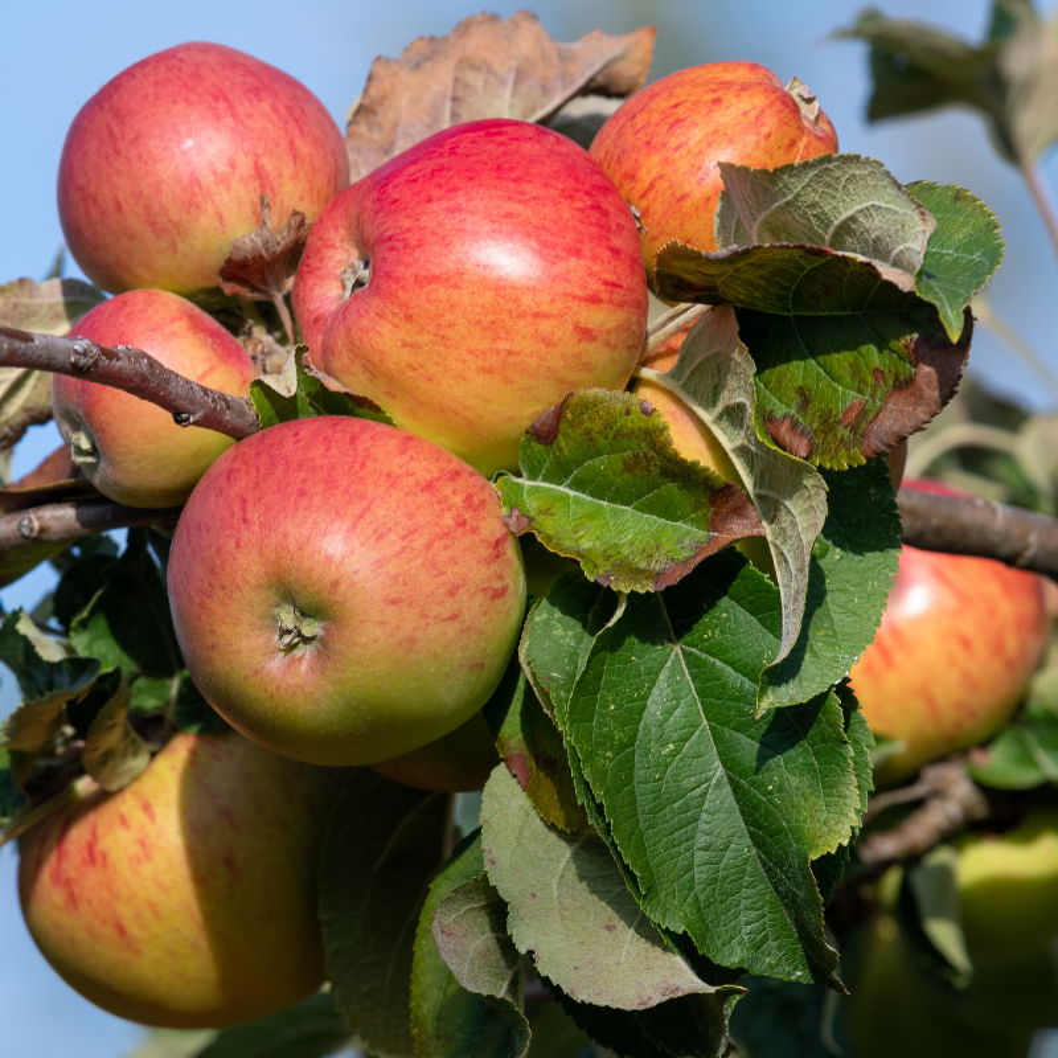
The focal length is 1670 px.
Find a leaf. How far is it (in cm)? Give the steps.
Position in the image: (716, 771)
Endpoints: (664, 593), (779, 974)
Span in the image = sqrt((779 - 664)^2 + (974 - 593)^2) = 398 px
Actual span: about 7.8 cm
Depth = focal length * actual span / span in the image = 1670 * 7.8 / 398 = 32.7 cm
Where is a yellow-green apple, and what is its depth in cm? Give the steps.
Position in the image: (344, 589)
Endpoints: (183, 515), (505, 665)
Span in the image = sqrt((505 - 183)^2 + (665 - 515)^2) = 355 px
Actual span: about 6.8 cm
Depth = focal length * actual span / span in the image = 1670 * 6.8 / 355 = 32.0 cm
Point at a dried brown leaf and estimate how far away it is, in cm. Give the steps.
Position in the image: (486, 82)
Endpoints: (351, 114), (652, 40)
Span in the image = sqrt((652 - 351)^2 + (114 - 40)^2) = 310 px
Actual span: about 8.0 cm
Depth = focal length * actual span / span in the image = 1670 * 8.0 / 310 = 43.1 cm
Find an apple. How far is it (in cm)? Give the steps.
Position in the image: (476, 286)
Endpoints: (304, 339), (638, 236)
Span in the image = sqrt((638 - 304)^2 + (339 - 236)^2) = 350 px
Actual span: about 7.0 cm
Depth = focal length * actual span / span in the image = 1670 * 7.0 / 350 = 33.4 cm
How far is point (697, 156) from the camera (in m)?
0.354
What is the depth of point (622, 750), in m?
0.329
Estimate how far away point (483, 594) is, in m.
0.322
